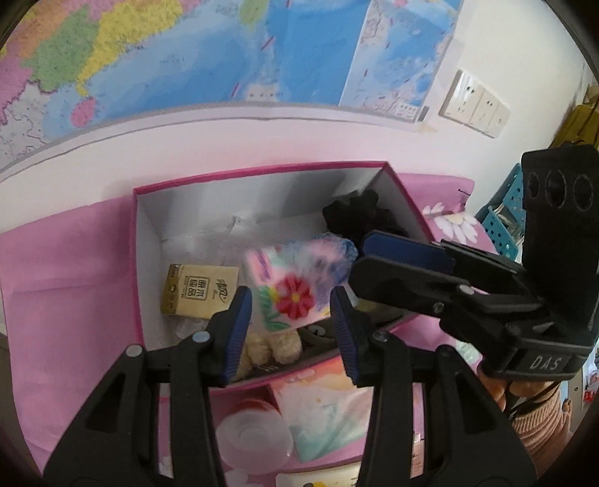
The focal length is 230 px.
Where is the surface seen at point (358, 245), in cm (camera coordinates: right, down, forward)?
(7.1, 1.1, 23.7)

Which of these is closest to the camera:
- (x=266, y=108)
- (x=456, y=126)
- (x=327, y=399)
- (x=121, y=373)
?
(x=121, y=373)

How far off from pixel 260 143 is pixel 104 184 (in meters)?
0.199

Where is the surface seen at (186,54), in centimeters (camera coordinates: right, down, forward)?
(-8.8, -15.3, 13.4)

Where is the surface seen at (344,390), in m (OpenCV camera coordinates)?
(0.044, 0.127, 0.153)

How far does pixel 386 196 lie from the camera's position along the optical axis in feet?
0.875

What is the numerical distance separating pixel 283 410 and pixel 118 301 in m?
0.216

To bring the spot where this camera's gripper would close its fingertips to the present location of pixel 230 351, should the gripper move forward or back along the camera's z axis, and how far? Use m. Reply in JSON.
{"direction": "back", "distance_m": 0.055}

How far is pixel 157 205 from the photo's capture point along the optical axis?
0.196 meters

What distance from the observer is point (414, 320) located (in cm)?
25.6

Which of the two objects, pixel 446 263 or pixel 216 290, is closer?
pixel 446 263

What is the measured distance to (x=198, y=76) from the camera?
15.7cm

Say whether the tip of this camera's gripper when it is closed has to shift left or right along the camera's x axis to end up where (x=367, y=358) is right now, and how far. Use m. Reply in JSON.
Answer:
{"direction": "right", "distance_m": 0.026}

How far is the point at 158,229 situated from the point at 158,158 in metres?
0.080

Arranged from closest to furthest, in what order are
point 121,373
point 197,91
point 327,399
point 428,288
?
1. point 121,373
2. point 428,288
3. point 327,399
4. point 197,91

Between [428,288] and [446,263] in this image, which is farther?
[446,263]

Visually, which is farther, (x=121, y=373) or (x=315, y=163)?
(x=315, y=163)

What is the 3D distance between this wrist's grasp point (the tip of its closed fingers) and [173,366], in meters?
0.082

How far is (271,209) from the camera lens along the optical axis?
0.269 metres

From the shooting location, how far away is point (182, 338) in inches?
7.53

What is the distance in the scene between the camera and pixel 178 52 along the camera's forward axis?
13.0 centimetres

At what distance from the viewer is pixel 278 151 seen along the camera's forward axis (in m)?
0.261

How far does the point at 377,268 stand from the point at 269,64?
195mm

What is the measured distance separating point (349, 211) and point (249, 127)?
0.144 metres

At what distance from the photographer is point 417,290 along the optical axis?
0.248 ft

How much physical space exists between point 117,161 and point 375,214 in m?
0.303

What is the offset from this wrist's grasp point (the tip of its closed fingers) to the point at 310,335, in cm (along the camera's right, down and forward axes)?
(1.8, 5.4, 6.0)
